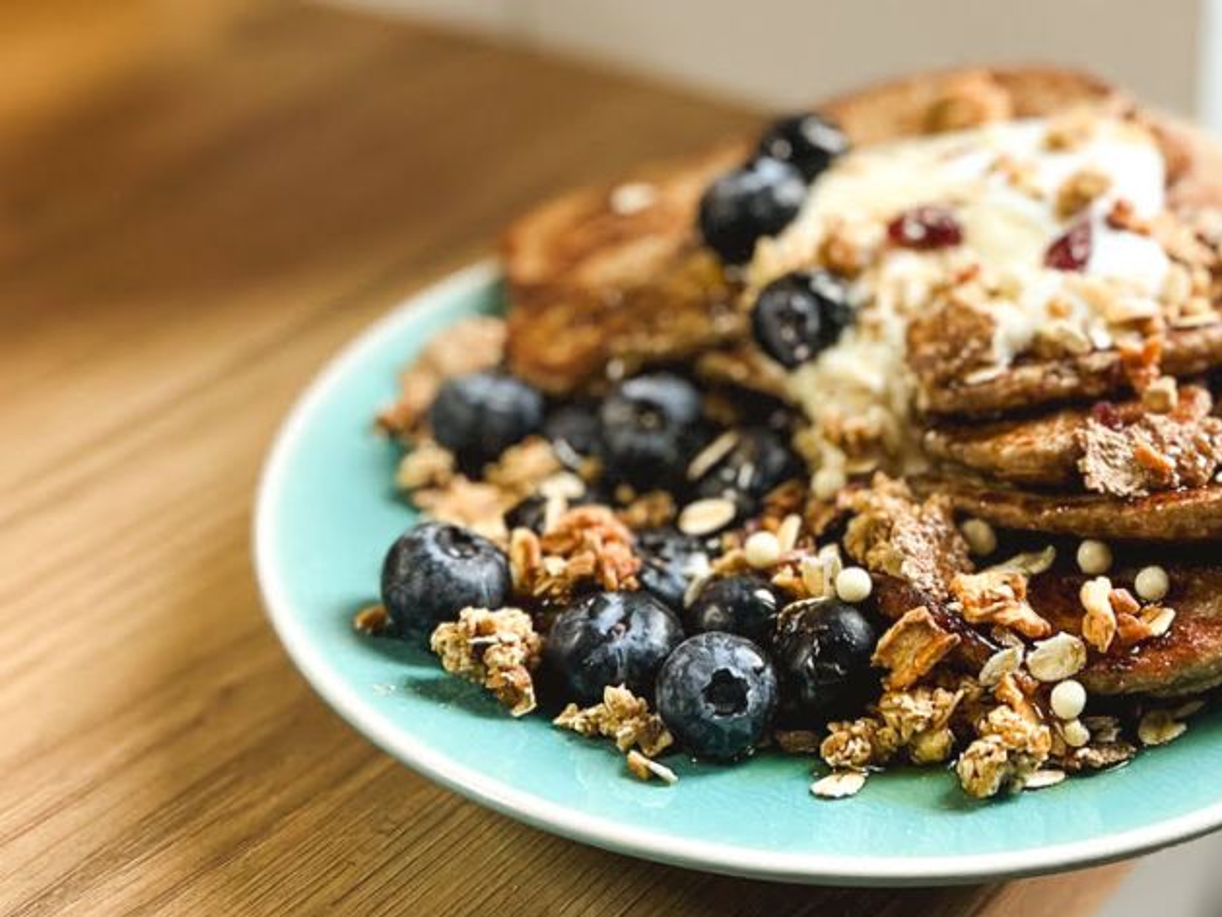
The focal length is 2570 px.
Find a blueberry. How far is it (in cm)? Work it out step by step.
Position in the image: (611, 644)
Opposite edges: (546, 669), (675, 618)
Apparent size = √((675 − 546)² + (669 − 618)²) = 139 px
True size ≈ 2.0 cm
Depth = focal length × true size / apparent size = 2570 × 2.0 / 139 = 37.0 cm
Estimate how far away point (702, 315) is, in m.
0.430
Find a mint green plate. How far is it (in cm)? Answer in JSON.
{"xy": [770, 789], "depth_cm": 35.2}
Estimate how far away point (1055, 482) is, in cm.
37.4
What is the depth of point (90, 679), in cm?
40.9
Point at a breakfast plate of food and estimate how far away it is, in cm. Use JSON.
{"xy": [906, 496], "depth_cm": 38.5}
